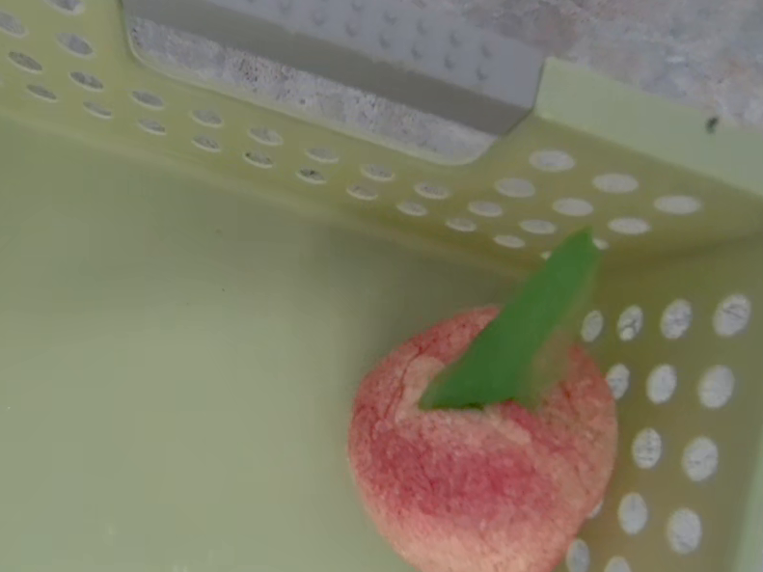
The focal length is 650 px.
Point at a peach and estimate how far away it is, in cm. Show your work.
Position in the image: (480, 460)
Edge pixels: (371, 371), (589, 519)
Size in the image = sqrt((589 - 371)**2 + (519 - 371)**2) = 263 px
Real size ~ 6.1 cm
Distance from the camera = focal length * real size / size in the image = 650 * 6.1 / 263 = 15.1 cm
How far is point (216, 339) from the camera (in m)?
0.20
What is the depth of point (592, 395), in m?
0.15
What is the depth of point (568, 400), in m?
0.15
